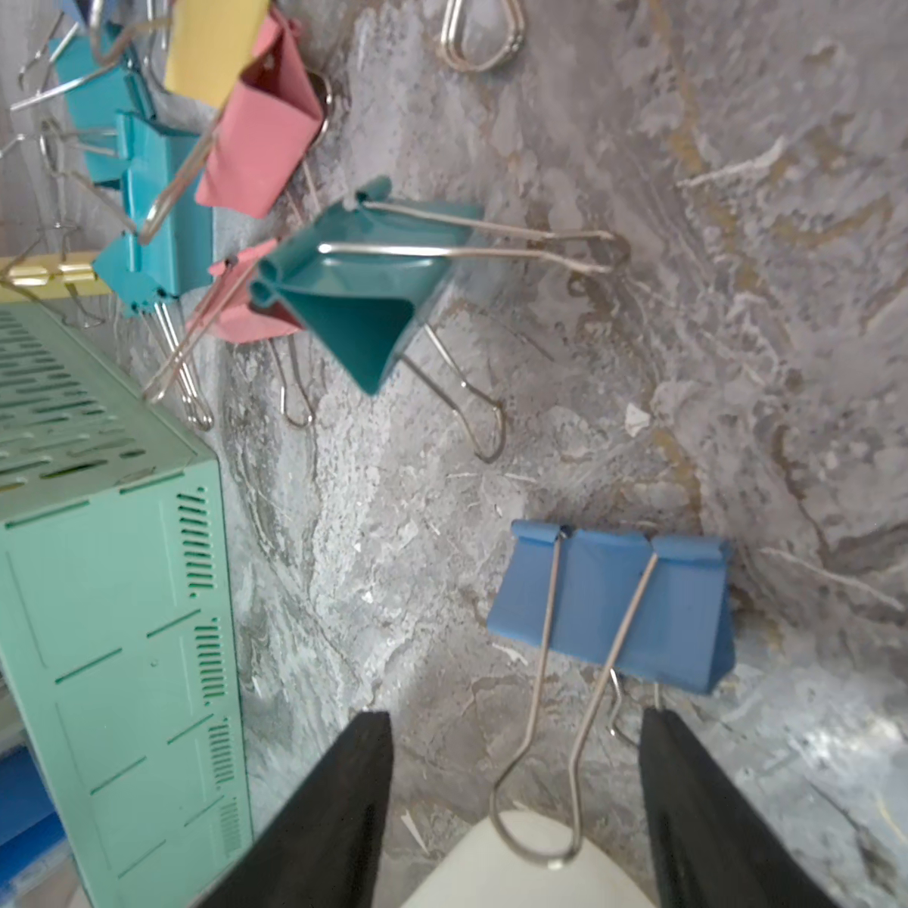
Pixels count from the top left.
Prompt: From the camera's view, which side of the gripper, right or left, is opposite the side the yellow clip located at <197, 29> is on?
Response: right

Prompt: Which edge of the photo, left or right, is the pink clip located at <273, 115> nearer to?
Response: left

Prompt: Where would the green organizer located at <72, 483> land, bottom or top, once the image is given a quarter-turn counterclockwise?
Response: bottom

